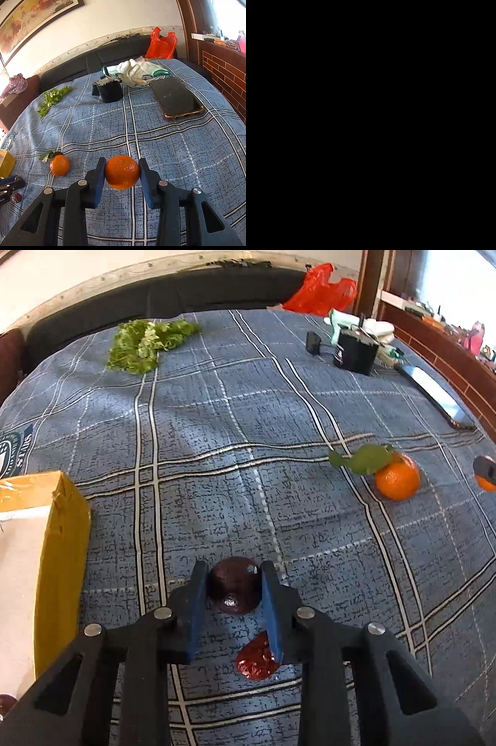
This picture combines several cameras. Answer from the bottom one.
- Judging by depth only, is the yellow-rimmed box located at x=64, y=540 nearer to the viewer than the green leaf located at x=371, y=460? True or false?
- True.
- From pixel x=104, y=594, how far is the dark purple plum located at x=234, y=590 in millimeters?
- 81 mm.
- What's the z-distance of the red date located at x=256, y=658 from the camera in millimeters?
- 91 mm.
- For pixel x=366, y=542 and the dark purple plum located at x=234, y=590, whose distance to the camera is larger?
- Pixel x=366, y=542.
- How far does the camera sit from pixel x=104, y=594 in millimeters?
- 113 mm.
- From the viewpoint of this shot, is pixel x=171, y=671 under 40 mm away? True or false?
- False.
